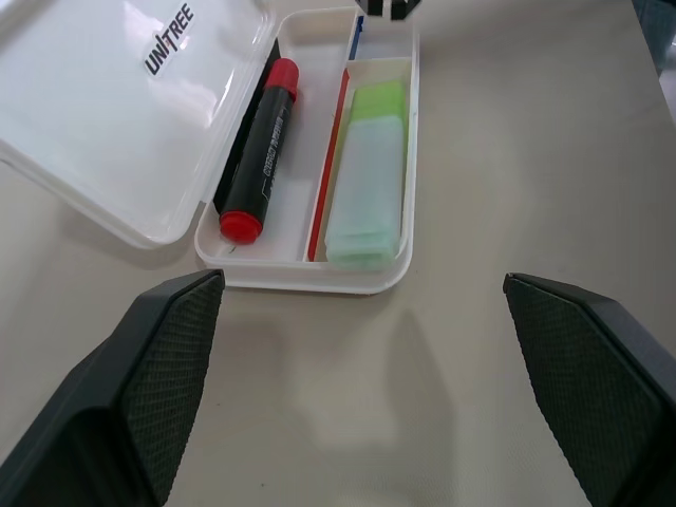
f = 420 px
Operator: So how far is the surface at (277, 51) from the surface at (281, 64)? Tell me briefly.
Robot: Taking depth into account, the surface at (277, 51) and the surface at (281, 64) are 2.5 centimetres apart.
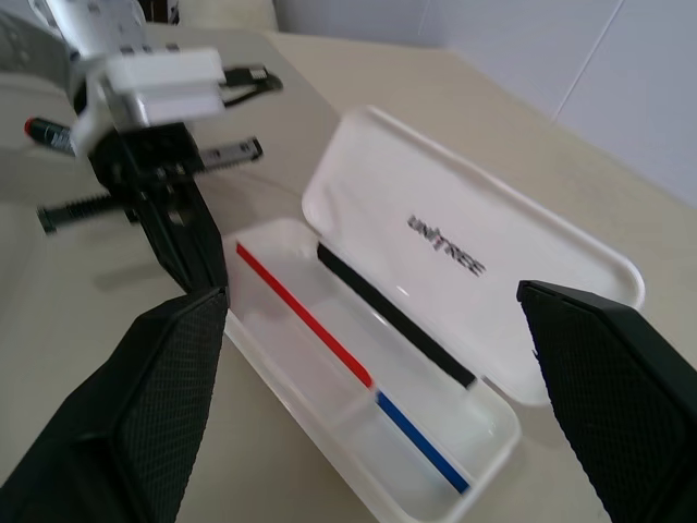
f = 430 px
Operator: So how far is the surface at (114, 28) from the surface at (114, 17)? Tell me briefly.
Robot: Taking depth into account, the surface at (114, 28) and the surface at (114, 17) are 0.7 centimetres apart.
